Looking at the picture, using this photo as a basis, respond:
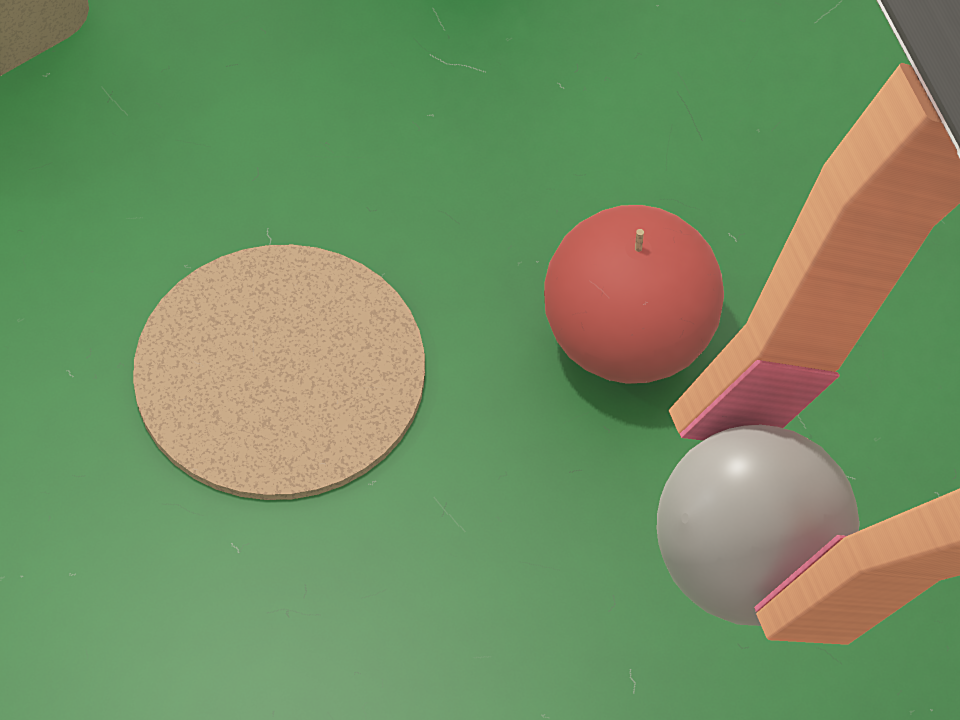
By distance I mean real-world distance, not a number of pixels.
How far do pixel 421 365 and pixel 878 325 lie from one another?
16.4cm

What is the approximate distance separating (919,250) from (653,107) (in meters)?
0.114

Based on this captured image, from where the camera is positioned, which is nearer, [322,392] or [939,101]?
[939,101]

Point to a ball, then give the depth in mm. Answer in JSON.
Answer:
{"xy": [749, 516], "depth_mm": 493}

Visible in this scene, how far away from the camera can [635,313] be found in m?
0.868

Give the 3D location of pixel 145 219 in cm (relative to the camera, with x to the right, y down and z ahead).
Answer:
(-12.2, -5.1, 94.8)

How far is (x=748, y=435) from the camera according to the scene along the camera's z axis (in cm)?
50.5

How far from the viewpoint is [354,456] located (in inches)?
35.13

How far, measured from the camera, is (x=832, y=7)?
3.281 feet

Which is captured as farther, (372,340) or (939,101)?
(372,340)

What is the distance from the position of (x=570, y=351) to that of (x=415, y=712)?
0.446 feet

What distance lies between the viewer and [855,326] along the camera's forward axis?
509 mm

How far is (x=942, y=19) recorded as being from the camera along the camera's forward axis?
18.08 inches

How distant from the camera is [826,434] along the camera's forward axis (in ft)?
2.960

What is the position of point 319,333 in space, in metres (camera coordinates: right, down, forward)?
(-0.057, -0.009, 0.918)

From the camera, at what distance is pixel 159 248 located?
941 mm

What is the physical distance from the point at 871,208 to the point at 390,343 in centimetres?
44.1

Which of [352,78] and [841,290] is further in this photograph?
[352,78]
